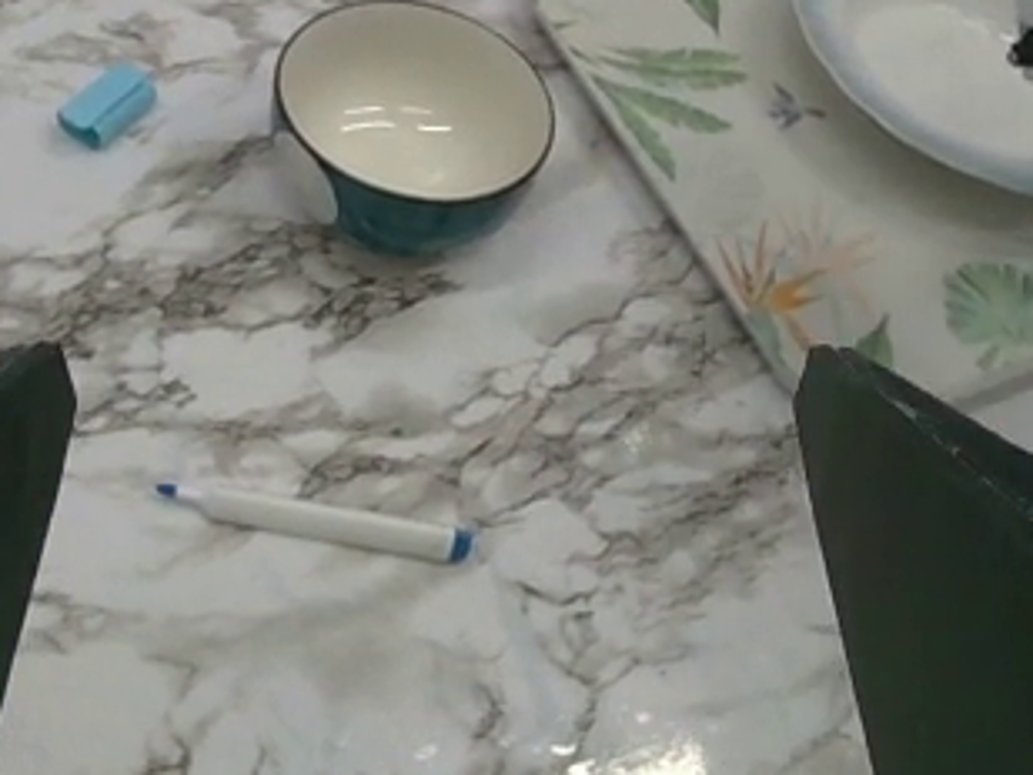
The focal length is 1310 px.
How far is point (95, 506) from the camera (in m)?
0.453
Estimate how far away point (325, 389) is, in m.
0.504
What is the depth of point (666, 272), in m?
0.584
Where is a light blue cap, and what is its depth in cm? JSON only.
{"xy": [105, 105], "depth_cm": 55.1}
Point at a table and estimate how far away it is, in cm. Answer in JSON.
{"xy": [429, 739], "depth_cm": 42.9}
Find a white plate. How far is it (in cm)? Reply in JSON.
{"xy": [931, 38], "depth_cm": 71.0}
